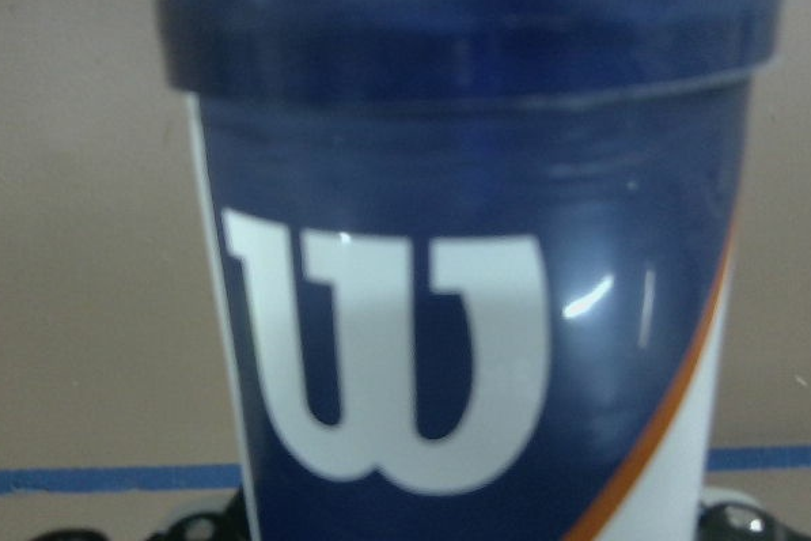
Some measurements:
Could you tell me how far to the left or right the can seen at <478, 297> is from the fingers? (in millimeters) Roughly is fine.
=> From here, 15 millimetres right.
How far should the end effector advance along its axis to be level with the can seen at <478, 297>? (in millimeters) Roughly is fine.
=> Around 65 millimetres to go.
Per the end effector's camera, does it need to go up or down to point at the can seen at <478, 297>?
=> Up from the camera's view.
